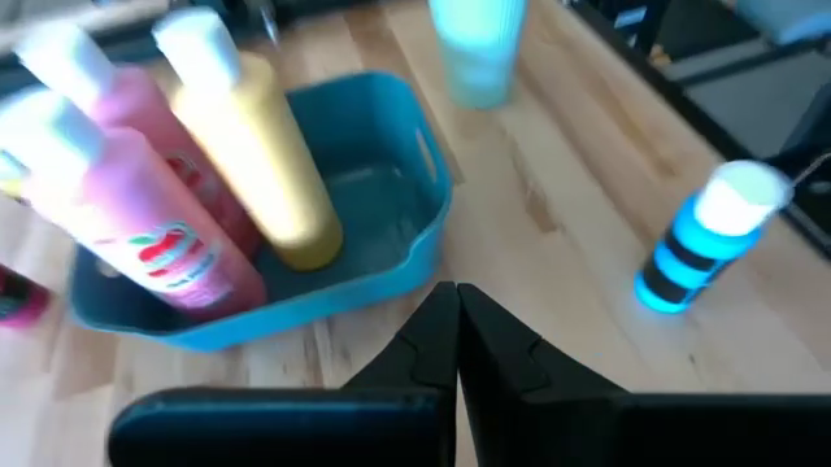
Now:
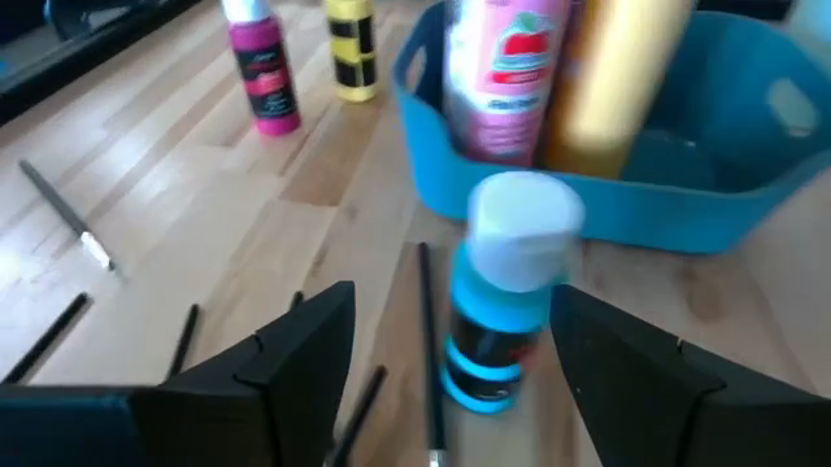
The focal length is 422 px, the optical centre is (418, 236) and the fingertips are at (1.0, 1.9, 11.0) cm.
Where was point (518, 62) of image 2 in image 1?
[163, 259]
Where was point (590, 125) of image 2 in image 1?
[281, 232]
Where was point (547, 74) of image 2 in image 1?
[204, 241]
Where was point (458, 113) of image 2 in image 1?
[154, 294]
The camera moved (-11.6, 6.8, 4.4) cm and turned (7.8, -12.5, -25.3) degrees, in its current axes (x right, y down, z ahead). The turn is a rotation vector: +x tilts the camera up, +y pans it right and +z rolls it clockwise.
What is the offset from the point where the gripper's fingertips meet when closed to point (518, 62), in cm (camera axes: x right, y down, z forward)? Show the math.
Same point in image 1: (163, 259)
Lens distortion: small
Corrected for the turn = (163, 259) rotated by (-7.8, 12.5, 25.3) degrees = (274, 228)
Parallax in x = 274 − 518 = -244 px
Pixels from centre = 274 − 418 = -144 px
Depth = (focal length × move right − pixels from centre × move ahead) / parallax = (422 × (-11.6) − (-144) × 4.4) / (-244) = (-4895.2 − (-633.6)) / (-244) = -4261.6 / (-244) = 17.5 cm
Right of the camera = (x − centre x) × depth / focal length = (518 − 418) × 17.5 / 422 = 4.1 cm
Down from the camera = (y − centre y) × depth / focal length = (62 − 236) × 17.5 / 422 = -7.2 cm
Offset = (right, down, depth) − fingertips = (4.1, -7.2, 17.5) − (1.0, 1.9, 11.0) = (3.1, -9.1, 6.5) cm
Between the fingers? no
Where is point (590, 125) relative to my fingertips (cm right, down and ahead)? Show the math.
Same point in image 1: (281, 232)
Lens distortion: small
Corrected for the turn = (281, 232) rotated by (-7.8, 12.5, 25.3) degrees = (377, 251)
Parallax in x = 377 − 590 = -213 px
Pixels from centre = 377 − 418 = -41 px
Depth = (focal length × move right − pixels from centre × move ahead) / parallax = (422 × (-11.6) − (-41) × 4.4) / (-213) = (-4895.2 − (-180.4)) / (-213) = -4714.8 / (-213) = 22.1 cm
Right of the camera = (x − centre x) × depth / focal length = (590 − 418) × 22.1 / 422 = 9.0 cm
Down from the camera = (y − centre y) × depth / focal length = (125 − 236) × 22.1 / 422 = -5.8 cm
Offset = (right, down, depth) − fingertips = (9.0, -5.8, 22.1) − (1.0, 1.9, 11.0) = (8.0, -7.7, 11.1) cm
Between the fingers? no
